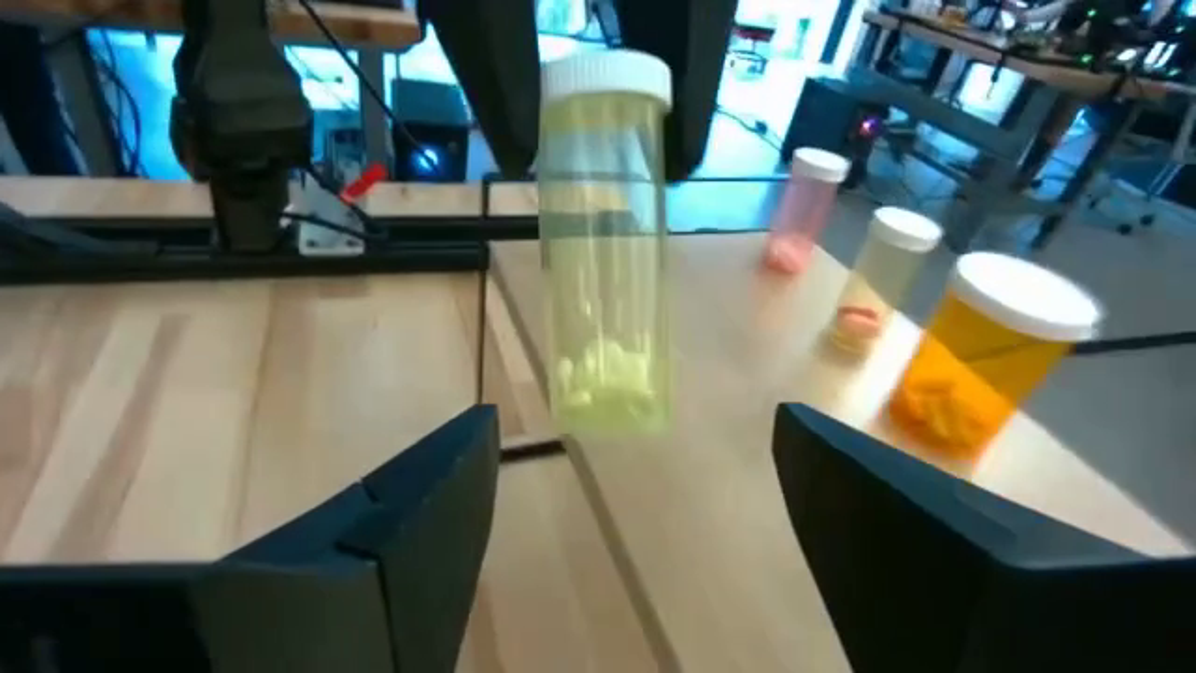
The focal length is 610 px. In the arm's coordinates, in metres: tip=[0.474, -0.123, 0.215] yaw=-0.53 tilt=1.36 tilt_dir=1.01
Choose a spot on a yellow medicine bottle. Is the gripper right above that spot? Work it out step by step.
Yellow medicine bottle: at (602, 281)
Where the gripper would land: (652, 432)
Gap right in the image: about -0.014 m
Gap up in the image: about 0.000 m
Image right, in the arm's axes = (cos(yaw), sin(yaw)) = (cos(-0.53), sin(-0.53)) = (0.863, -0.506)
Image up, in the arm's axes = (-sin(yaw), cos(yaw)) = (0.506, 0.863)
Move = gap right * image right + gap up * image up = -0.014 * (0.863, -0.506) + 0.000 * (0.506, 0.863) = (-0.012, 0.007) m
Goal = tip + move = (0.474, -0.123) + (-0.012, 0.007) = (0.462, -0.116) m
Length of the move = sqrt((-0.012)^2 + 0.007^2) = 0.014 m
Lined up (within 0.02 m)? 0.014 < 0.02, so yes
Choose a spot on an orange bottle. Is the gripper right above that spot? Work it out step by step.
Orange bottle: at (982, 356)
Where the gripper would land: (652, 432)
Gap right in the image: about 0.128 m
Gap up in the image: about 0.088 m
Image right, in the arm's axes = (cos(yaw), sin(yaw)) = (cos(-0.53), sin(-0.53)) = (0.863, -0.506)
Image up, in the arm's axes = (-sin(yaw), cos(yaw)) = (0.506, 0.863)
Move = gap right * image right + gap up * image up = 0.128 * (0.863, -0.506) + 0.088 * (0.506, 0.863) = (0.155, 0.011) m
Goal = tip + move = (0.474, -0.123) + (0.155, 0.011) = (0.629, -0.112) m
Length of the move = sqrt(0.155^2 + 0.011^2) = 0.155 m
Lined up (within 0.02 m)? 0.155 >= 0.02, so no
